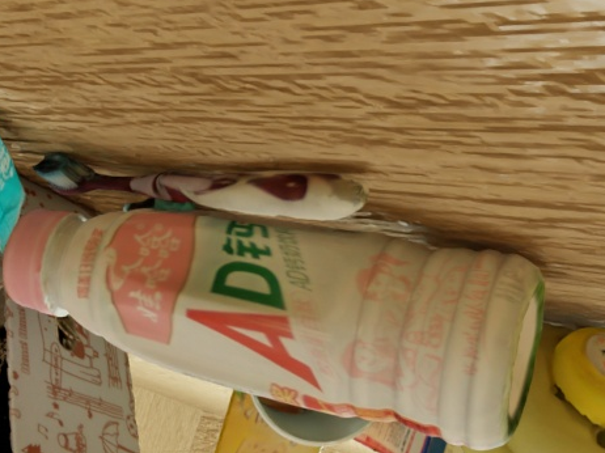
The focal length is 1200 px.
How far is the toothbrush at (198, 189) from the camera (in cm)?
43.6
